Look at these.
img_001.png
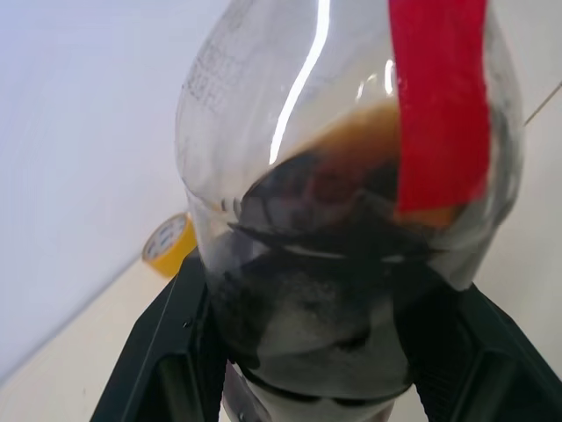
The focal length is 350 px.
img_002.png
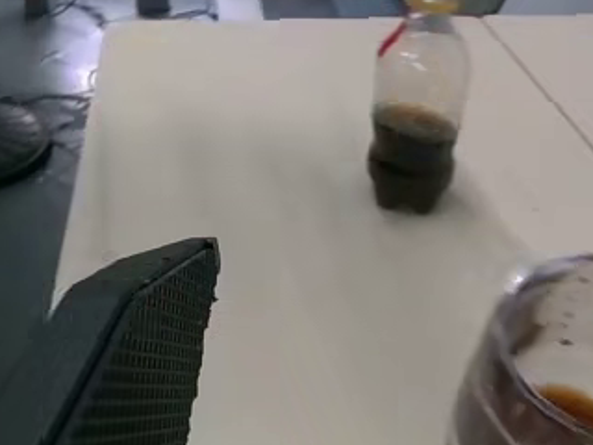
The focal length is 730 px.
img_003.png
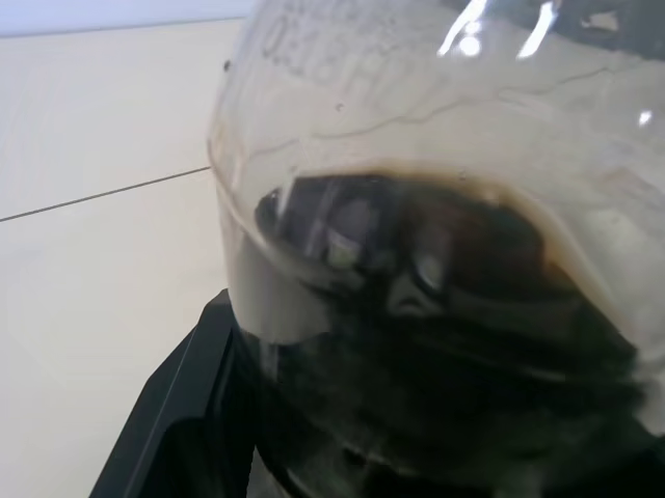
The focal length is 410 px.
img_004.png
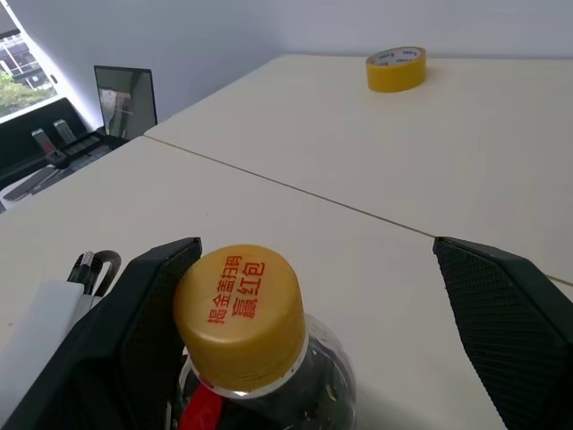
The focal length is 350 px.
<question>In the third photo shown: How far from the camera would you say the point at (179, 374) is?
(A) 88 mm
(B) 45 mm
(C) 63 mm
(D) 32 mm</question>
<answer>(C)</answer>
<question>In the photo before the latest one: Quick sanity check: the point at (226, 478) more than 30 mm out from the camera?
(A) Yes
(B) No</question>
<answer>(A)</answer>
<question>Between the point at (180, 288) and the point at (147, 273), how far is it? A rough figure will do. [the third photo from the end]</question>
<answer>7 mm</answer>
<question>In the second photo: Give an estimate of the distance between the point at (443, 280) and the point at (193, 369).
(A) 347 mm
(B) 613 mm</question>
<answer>(A)</answer>
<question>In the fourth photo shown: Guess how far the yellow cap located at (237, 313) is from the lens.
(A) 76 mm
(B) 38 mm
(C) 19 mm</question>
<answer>(A)</answer>
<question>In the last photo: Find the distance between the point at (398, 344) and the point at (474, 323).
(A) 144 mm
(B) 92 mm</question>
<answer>(A)</answer>
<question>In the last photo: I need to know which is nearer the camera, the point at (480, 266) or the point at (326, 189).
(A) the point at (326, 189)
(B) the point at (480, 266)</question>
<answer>(B)</answer>
